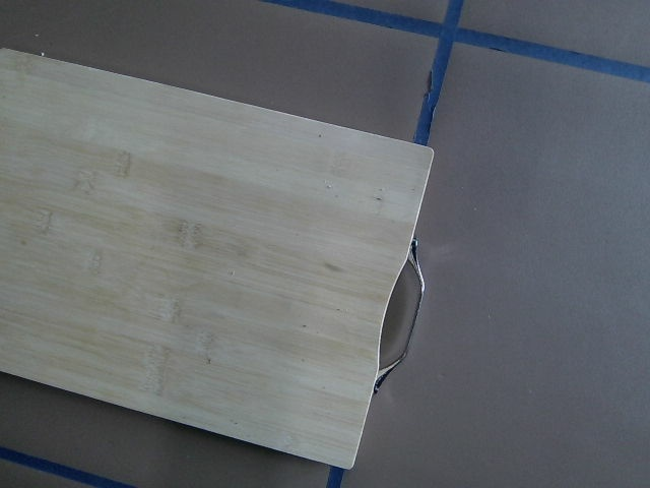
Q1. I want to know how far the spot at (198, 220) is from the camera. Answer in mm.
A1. 349 mm.

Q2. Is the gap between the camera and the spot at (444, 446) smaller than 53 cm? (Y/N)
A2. Y.

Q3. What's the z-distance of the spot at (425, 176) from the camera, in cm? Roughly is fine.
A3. 34 cm.

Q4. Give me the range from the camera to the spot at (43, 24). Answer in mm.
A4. 363 mm.

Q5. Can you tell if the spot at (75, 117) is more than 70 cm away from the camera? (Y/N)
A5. N.

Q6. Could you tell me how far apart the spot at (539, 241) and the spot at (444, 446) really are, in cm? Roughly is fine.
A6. 17 cm.

